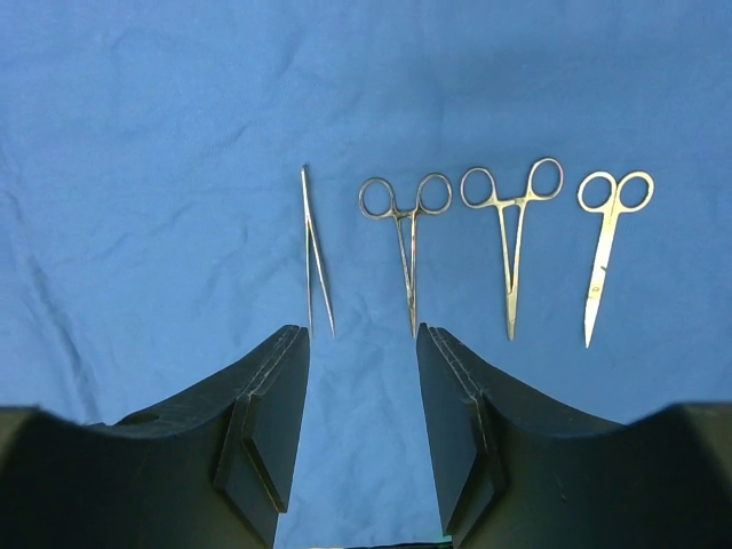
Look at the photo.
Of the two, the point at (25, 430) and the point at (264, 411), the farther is the point at (264, 411).
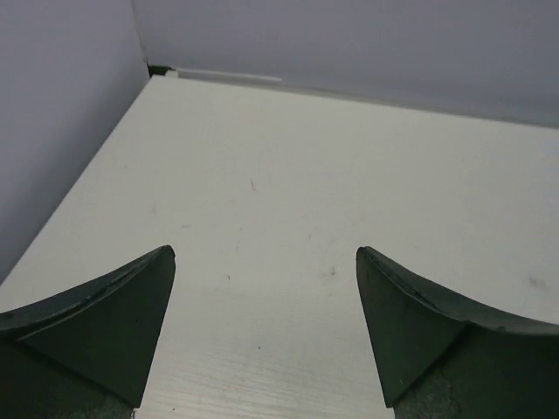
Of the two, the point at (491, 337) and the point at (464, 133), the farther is the point at (464, 133).
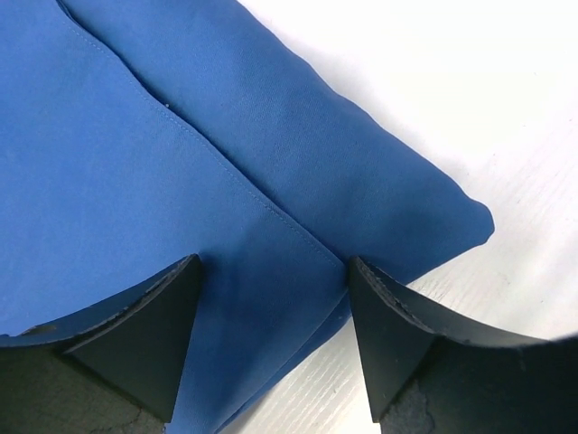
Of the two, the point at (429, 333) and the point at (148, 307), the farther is the point at (148, 307).
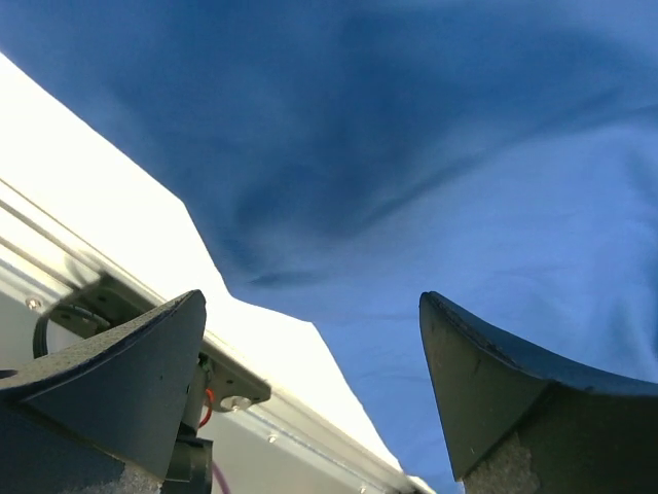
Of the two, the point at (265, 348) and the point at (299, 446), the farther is the point at (299, 446).
